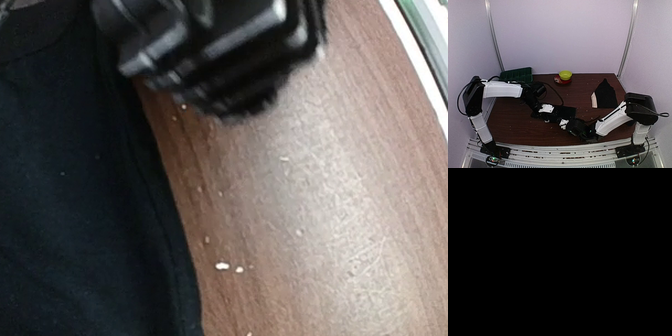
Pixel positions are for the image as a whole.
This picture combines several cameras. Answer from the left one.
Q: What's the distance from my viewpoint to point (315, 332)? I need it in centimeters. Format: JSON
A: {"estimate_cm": 14.7}
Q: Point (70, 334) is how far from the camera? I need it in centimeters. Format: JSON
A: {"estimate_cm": 13.3}
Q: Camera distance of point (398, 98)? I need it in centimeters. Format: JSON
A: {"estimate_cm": 16.4}
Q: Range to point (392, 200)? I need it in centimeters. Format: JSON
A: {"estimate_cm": 15.7}
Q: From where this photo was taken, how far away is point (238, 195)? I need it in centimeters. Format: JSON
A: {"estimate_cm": 15.3}
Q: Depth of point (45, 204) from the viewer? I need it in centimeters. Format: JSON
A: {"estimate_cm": 14.0}
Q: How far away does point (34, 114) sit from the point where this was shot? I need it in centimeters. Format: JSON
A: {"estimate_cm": 14.6}
